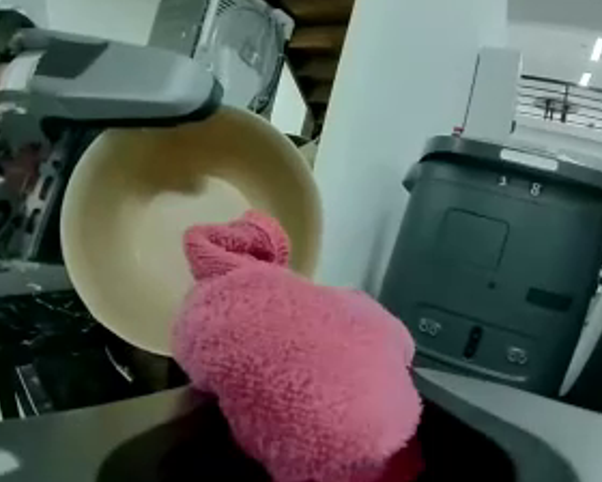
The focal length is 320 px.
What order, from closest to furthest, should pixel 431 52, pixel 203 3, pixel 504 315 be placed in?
pixel 504 315, pixel 431 52, pixel 203 3

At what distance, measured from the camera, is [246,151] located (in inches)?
6.46

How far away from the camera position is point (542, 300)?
63.8cm

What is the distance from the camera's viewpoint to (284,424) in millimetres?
75

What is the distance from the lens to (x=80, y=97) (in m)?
0.108

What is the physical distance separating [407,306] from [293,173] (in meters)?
0.744

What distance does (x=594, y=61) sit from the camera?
3286mm

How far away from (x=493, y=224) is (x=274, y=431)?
0.754m

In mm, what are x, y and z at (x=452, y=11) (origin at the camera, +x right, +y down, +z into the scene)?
(645, -1008, 1131)

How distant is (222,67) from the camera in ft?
4.513

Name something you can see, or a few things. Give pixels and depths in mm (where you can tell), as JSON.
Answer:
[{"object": "white column", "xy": [403, 76], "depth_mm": 929}, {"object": "cloth", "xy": [295, 366], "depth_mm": 78}, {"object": "bowl", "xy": [185, 227]}, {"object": "grey machine", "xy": [499, 259], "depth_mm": 675}]

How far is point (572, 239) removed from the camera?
594 mm

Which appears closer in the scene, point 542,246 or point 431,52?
point 542,246

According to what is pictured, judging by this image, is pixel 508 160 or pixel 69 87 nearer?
pixel 69 87

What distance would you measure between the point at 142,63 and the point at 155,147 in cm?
4.9

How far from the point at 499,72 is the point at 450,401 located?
212.2 cm

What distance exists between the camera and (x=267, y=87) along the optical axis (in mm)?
1595

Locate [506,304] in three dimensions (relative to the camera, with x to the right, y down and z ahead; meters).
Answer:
(0.480, 0.160, 0.677)
